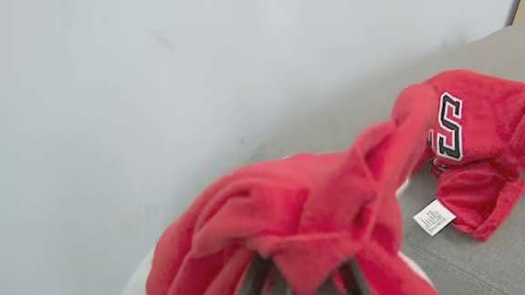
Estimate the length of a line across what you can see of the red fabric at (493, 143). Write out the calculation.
Real size ~ 14.7 cm
Endpoints: (491, 76), (497, 228)
Size in pixels = sqrt((497 - 491)**2 + (228 - 76)**2) = 152 px
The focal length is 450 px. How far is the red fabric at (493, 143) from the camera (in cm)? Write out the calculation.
Depth = focal length * real size / size in pixels = 450 * 14.7 / 152 = 43.5 cm
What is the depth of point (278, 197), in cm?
10.5
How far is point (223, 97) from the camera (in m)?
0.635
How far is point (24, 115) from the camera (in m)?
0.432
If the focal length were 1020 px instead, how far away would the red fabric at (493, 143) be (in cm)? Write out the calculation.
Depth = focal length * real size / size in pixels = 1020 * 14.7 / 152 = 98.6 cm
